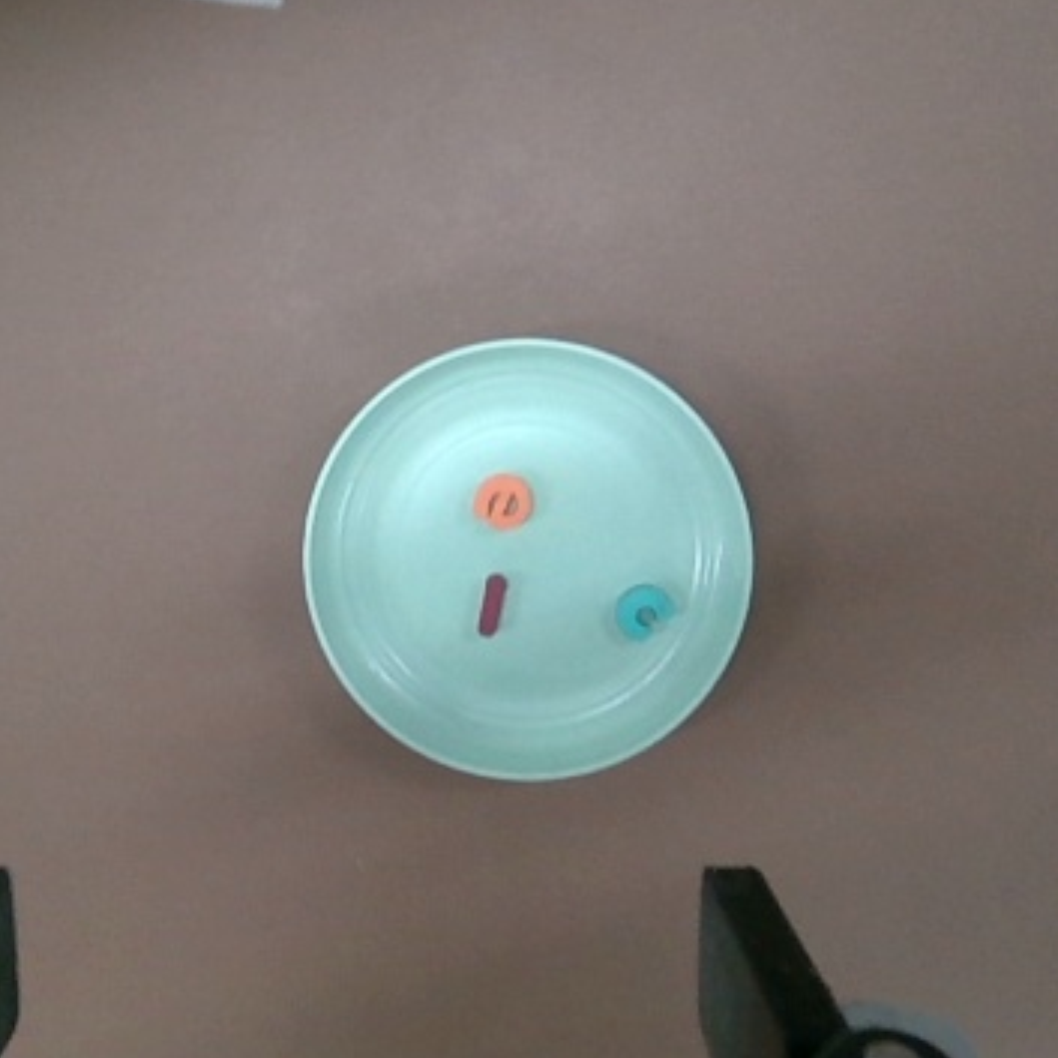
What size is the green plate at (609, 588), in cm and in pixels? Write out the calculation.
Actual size ≈ 19.6 cm
Edges: (304, 558), (750, 558)
Size in pixels = 750 - 304 = 446 px
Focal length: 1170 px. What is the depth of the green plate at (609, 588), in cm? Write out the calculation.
Depth = focal length × actual size / size in pixels = 1170 × 19.6 / 446 = 51.4 cm
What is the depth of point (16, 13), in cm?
52.5
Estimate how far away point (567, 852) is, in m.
0.550
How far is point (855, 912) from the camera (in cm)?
54.3
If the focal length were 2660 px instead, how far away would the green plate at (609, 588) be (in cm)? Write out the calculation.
Depth = focal length × actual size / size in pixels = 2660 × 19.6 / 446 = 116.9 cm
